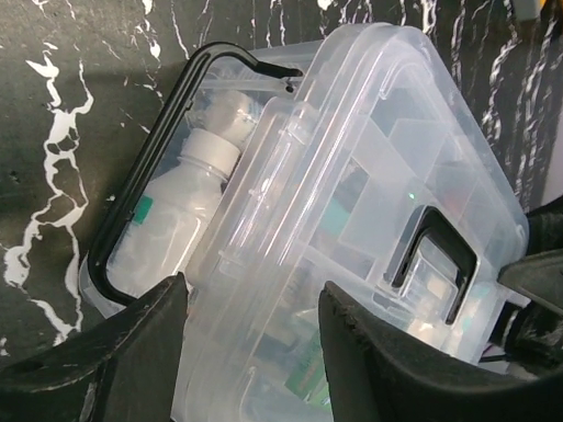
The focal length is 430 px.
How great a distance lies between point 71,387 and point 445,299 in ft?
0.689

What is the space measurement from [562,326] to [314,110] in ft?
1.631

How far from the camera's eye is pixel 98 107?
21.1 centimetres

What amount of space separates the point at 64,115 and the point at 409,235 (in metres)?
0.169

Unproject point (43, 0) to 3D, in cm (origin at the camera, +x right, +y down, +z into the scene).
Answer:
(-10.5, -9.3, 18.5)

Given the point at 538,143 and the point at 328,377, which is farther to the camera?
the point at 538,143

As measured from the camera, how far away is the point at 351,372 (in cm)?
9.2

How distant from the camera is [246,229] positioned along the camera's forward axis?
5.24 inches

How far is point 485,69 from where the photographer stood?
1.570 ft

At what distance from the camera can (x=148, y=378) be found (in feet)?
0.307

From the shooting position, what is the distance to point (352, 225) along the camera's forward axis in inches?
6.31

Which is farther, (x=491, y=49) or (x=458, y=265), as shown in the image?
(x=491, y=49)

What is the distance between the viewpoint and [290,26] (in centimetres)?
28.3

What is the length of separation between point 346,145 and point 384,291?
0.246 ft

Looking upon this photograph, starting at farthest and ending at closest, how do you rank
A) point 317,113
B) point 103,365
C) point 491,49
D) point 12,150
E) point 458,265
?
point 491,49
point 458,265
point 12,150
point 317,113
point 103,365

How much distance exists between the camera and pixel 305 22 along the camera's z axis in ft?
0.955

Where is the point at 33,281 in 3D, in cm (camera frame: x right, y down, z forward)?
(-12.5, 3.5, 20.7)

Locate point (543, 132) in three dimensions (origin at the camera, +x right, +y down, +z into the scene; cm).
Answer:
(37.7, -11.3, 64.2)

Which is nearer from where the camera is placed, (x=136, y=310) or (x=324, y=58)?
(x=136, y=310)

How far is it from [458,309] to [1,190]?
9.51 inches

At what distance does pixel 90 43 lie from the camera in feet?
0.663

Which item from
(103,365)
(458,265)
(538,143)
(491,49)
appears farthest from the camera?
(538,143)

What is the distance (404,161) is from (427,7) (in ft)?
0.882
